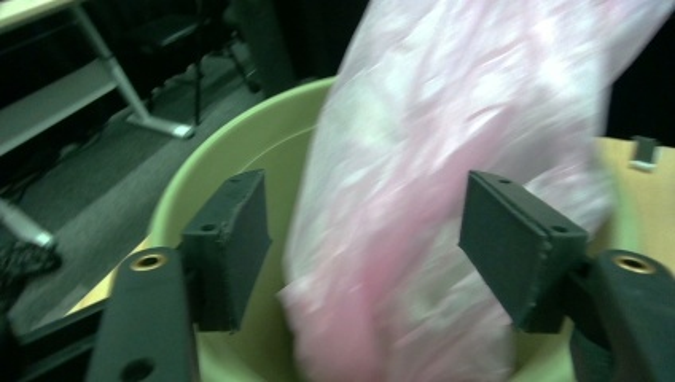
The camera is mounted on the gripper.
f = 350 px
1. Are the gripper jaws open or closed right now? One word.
Open
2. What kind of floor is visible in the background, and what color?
Dark grey, looks like carpet
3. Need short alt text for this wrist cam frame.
Gripper over pinkish plastic in a green container
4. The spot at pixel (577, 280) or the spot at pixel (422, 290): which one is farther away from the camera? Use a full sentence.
Depth comparison of the spot at pixel (577, 280) and the spot at pixel (422, 290): the farther is the spot at pixel (422, 290).
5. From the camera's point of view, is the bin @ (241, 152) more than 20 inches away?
No
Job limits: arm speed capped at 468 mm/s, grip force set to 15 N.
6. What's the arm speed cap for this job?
468 mm/s
